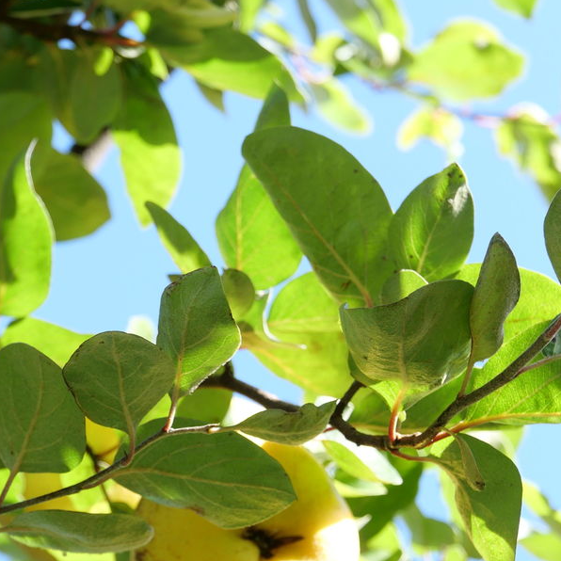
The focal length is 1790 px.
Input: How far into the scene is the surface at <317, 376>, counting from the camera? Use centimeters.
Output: About 66.5 centimeters.
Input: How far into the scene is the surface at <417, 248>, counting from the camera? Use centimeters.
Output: About 56.8 centimeters.
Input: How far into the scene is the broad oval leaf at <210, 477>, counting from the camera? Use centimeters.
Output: About 55.7 centimeters.
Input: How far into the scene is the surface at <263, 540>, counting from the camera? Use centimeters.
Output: About 63.9 centimeters.
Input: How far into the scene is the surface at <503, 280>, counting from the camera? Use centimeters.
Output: About 50.7 centimeters.
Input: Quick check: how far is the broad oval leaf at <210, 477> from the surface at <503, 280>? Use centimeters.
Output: About 11.4 centimeters.
